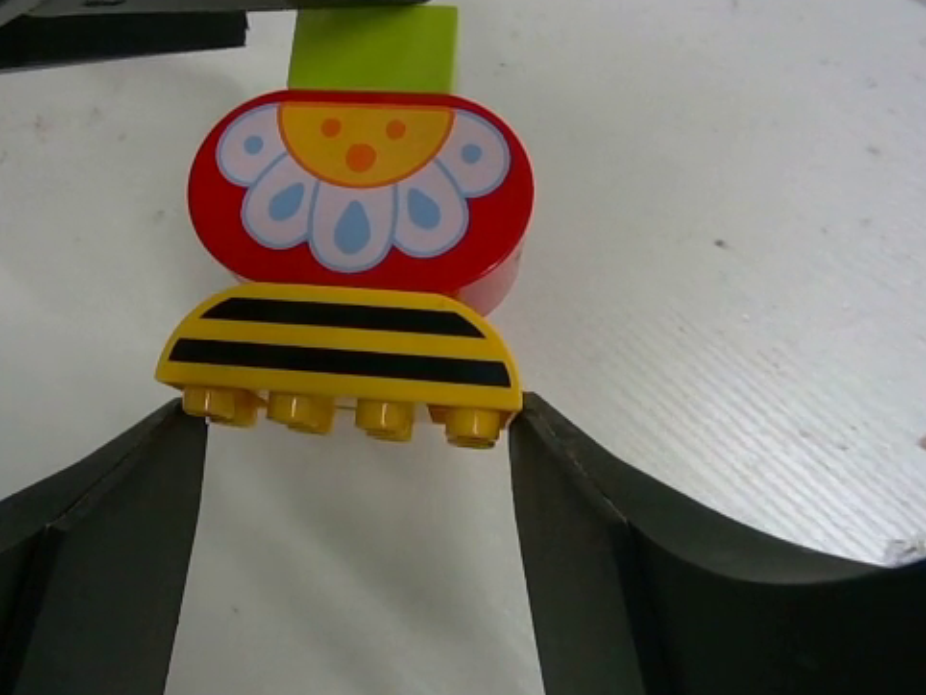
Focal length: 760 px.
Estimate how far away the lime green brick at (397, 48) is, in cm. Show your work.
Actual size ~ 3.0 cm
Endpoints: (295, 45), (454, 50)
Size in pixels = sqrt((454 - 295)**2 + (50 - 45)**2) = 159 px
Depth = focal length * actual size / size in pixels = 760 * 3.0 / 159 = 14.3 cm
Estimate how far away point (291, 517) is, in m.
0.207
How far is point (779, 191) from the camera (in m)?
0.206
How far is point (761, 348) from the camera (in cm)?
19.8
